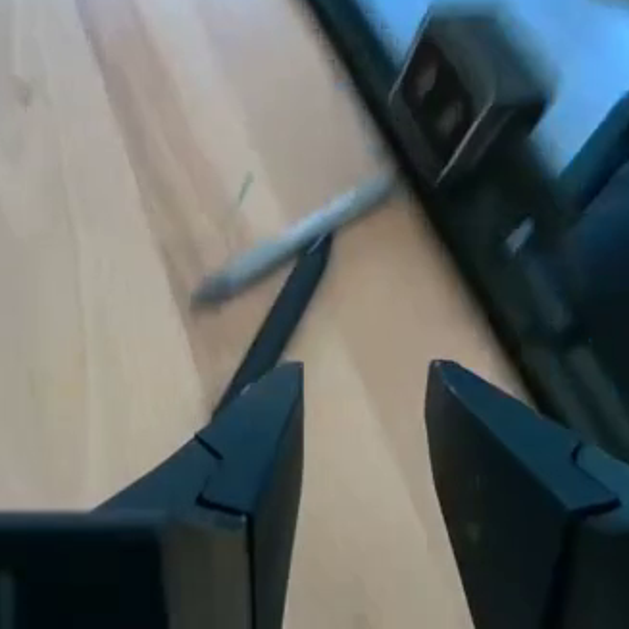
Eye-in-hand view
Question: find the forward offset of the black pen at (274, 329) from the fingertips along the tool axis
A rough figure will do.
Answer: About 90 millimetres

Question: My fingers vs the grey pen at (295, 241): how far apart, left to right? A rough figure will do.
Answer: 16 millimetres to the left

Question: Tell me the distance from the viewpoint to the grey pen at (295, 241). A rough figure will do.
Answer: About 222 millimetres

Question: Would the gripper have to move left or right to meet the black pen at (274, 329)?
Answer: Left

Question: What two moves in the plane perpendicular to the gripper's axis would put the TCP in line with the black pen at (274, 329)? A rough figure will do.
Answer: 22 millimetres to the left; 27 millimetres down

